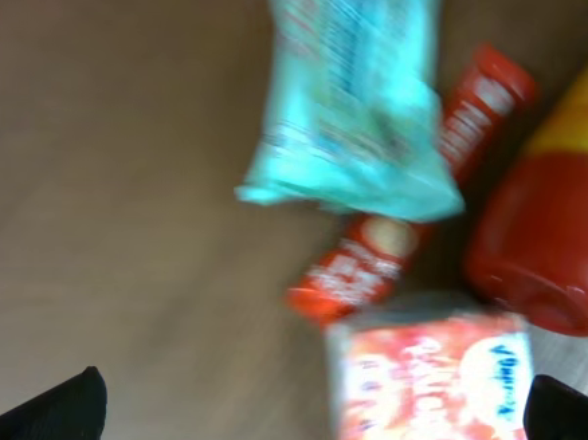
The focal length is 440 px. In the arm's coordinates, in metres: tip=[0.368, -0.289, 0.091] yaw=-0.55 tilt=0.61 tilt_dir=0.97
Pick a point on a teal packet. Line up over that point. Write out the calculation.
Teal packet: pixel (348, 152)
Where the gripper would land: (307, 355)
Offset right in the image ≈ 0.013 m
Offset up in the image ≈ 0.075 m
Image right, in the arm's axes = (cos(yaw), sin(yaw)) = (cos(-0.55), sin(-0.55)) = (0.853, -0.523)
Image up, in the arm's axes = (-sin(yaw), cos(yaw)) = (0.523, 0.853)
Move = offset right × image right + offset up × image up = 0.013 × (0.853, -0.523) + 0.075 × (0.523, 0.853) = (0.050, 0.057) m
Target = tip + move = (0.368, -0.289) + (0.050, 0.057) = (0.418, -0.232) m
Distance to move = √(0.050² + 0.057²) = 0.076 m
Lined up before moving (within 0.02 m)? 0.076 ≥ 0.02, so no
